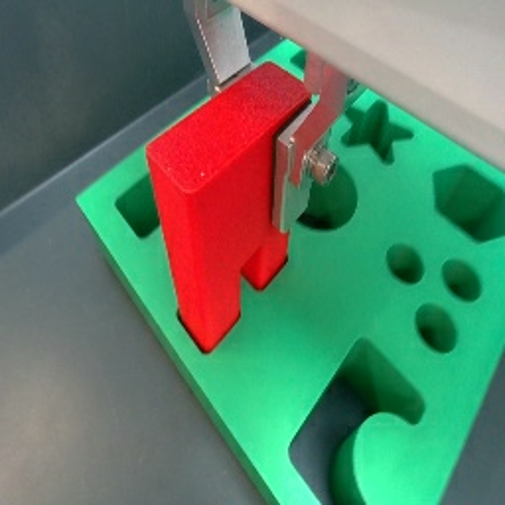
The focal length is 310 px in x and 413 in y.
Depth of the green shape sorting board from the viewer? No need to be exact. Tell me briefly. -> Approximately 17 cm.
